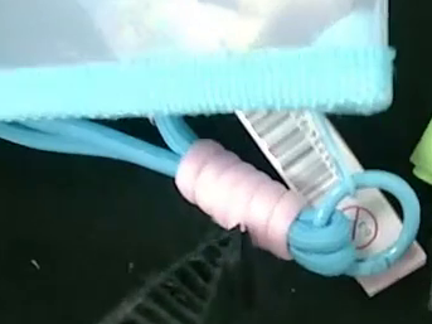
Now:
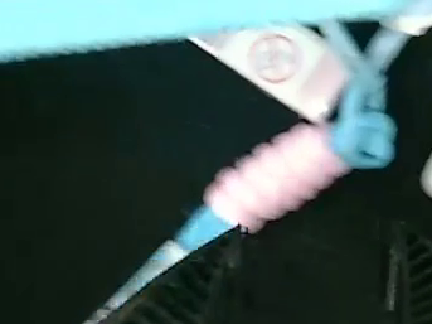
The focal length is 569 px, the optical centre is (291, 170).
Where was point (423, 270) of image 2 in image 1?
on the gripper
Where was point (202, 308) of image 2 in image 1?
on the gripper
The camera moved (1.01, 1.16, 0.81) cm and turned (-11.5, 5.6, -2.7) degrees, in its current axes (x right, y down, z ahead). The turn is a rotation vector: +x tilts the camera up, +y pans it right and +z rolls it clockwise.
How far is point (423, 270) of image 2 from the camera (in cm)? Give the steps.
Same point in image 1: it moves with the camera, so can't triangulate
Estimated depth ≈ 11.3 cm
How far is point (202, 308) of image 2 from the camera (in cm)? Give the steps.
Same point in image 1: it moves with the camera, so can't triangulate
Estimated depth ≈ 10.4 cm
